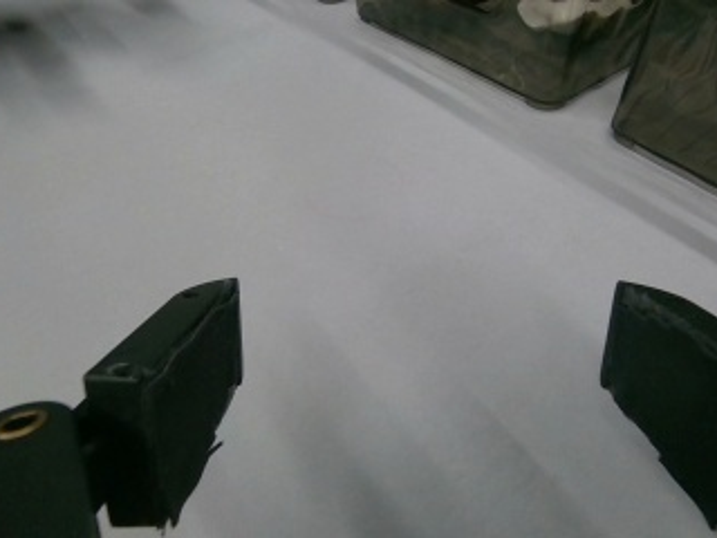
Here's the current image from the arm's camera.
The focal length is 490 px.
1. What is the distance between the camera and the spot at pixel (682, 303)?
The camera is 8.2 centimetres from the spot at pixel (682, 303).
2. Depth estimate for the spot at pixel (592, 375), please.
About 13.2 centimetres from the camera.
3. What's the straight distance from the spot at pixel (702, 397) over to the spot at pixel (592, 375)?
Straight line: 6.4 centimetres.
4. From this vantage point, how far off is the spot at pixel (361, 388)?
13.6 centimetres.
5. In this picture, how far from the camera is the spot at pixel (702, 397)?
About 7.0 centimetres.
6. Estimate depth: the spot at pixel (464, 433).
Maybe 12.5 centimetres.
